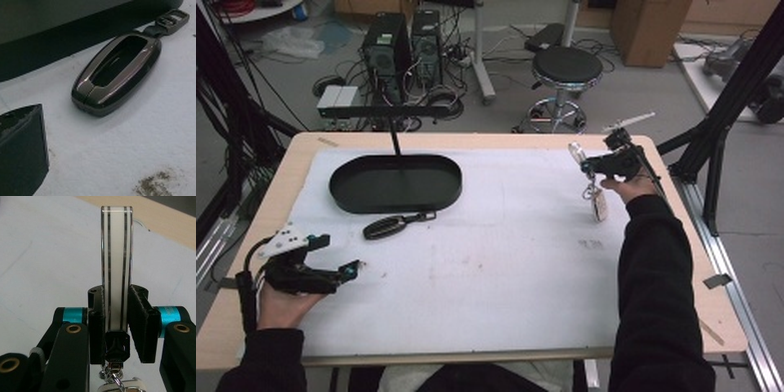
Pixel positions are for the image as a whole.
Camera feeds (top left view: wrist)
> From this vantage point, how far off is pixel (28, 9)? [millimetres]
about 279 mm
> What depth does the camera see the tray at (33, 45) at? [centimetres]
about 20.8 cm
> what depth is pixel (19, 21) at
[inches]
about 10.5 in
